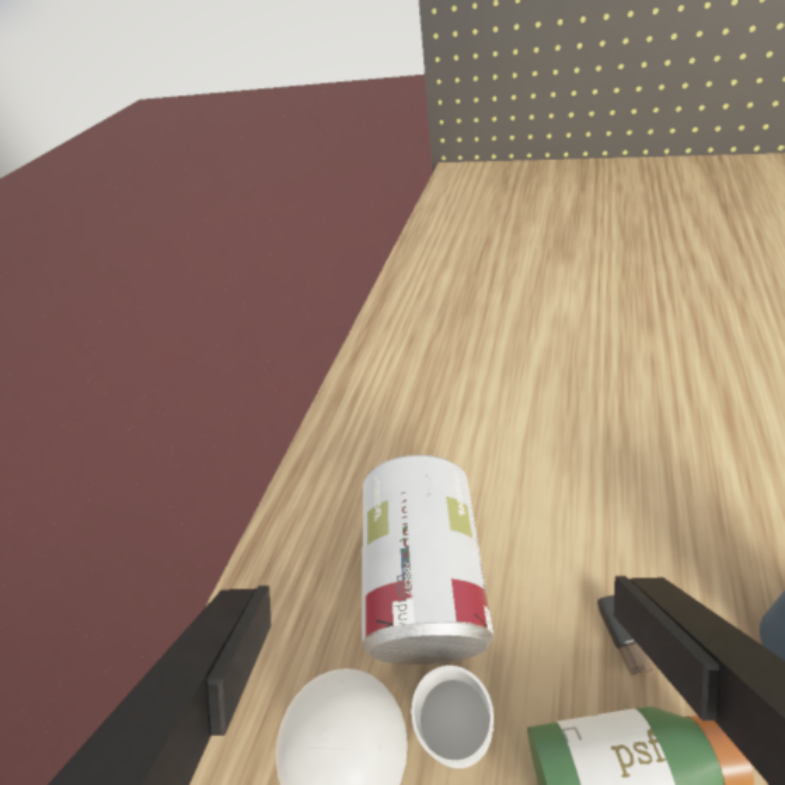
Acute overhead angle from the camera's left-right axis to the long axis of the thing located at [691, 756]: 7°
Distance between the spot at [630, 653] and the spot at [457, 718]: 10.6 cm
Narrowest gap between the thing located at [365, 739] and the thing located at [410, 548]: 0.9 cm
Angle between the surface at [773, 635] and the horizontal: 83°
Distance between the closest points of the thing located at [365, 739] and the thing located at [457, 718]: 0.5 cm
